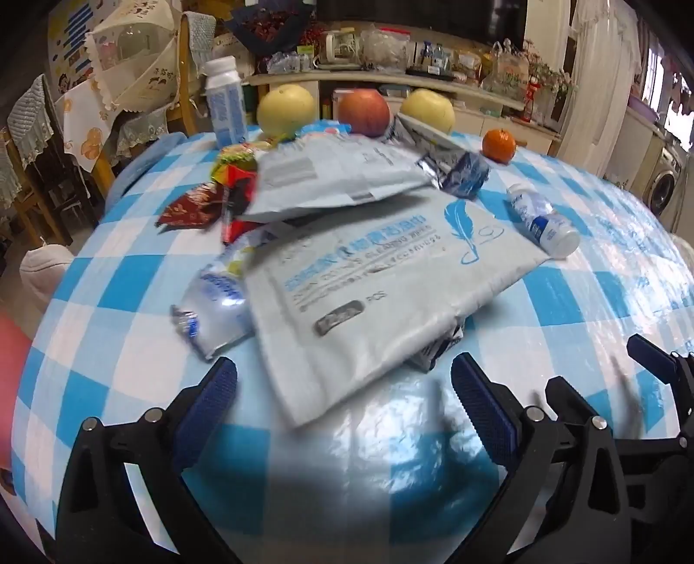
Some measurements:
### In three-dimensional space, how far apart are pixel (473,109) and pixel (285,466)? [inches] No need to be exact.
62 inches

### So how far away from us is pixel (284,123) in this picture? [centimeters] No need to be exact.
27 centimeters

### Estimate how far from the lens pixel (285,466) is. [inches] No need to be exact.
4 inches

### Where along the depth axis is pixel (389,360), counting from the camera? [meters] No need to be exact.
0.09 meters

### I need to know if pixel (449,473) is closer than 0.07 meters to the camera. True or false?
False

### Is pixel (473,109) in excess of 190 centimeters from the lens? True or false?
False

